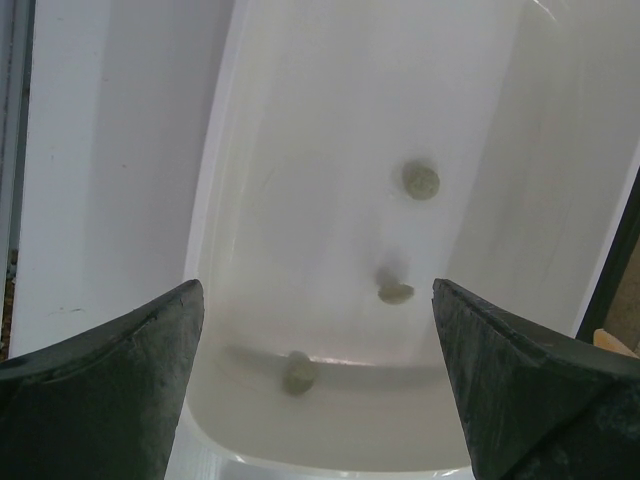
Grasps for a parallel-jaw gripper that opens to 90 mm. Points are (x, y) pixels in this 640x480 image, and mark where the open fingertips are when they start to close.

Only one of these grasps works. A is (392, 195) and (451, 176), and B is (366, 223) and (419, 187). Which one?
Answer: A

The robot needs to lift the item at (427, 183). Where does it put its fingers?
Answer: [[393, 199], [448, 167]]

